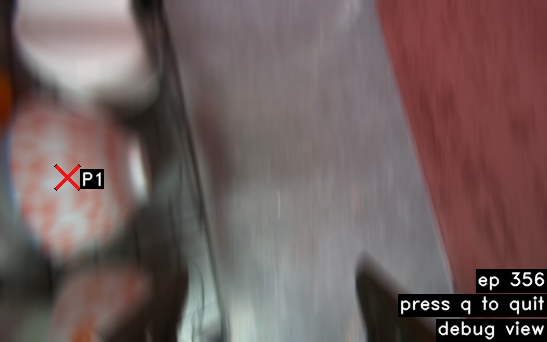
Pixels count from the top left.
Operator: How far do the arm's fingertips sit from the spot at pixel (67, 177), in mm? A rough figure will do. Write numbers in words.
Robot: One hundred thirty-six millimetres.
